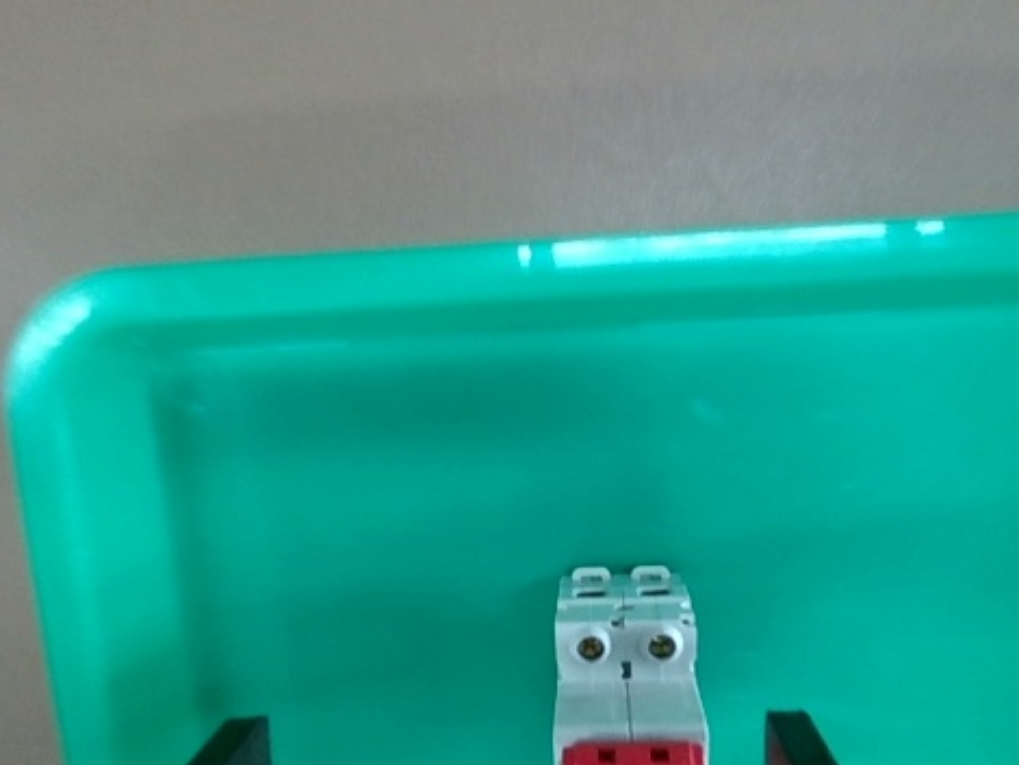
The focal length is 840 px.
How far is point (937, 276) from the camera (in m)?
0.218
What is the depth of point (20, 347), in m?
0.218
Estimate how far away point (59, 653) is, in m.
0.234
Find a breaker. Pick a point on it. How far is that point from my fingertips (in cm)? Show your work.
Where the fingertips would meet: at (518, 729), depth ≈ 16.4 cm
Breaker: at (627, 711), depth ≈ 19.7 cm
Forward = object depth − fingertip depth = 19.7 − 16.4 = 3.3 cm
Right of the fingertips ≈ 2.4 cm
Down from the fingertips ≈ 0.8 cm
Straight-line distance = √(forward² + right² + down²) = √(3.3² + 2.4² + 0.8²) = 4.2 cm
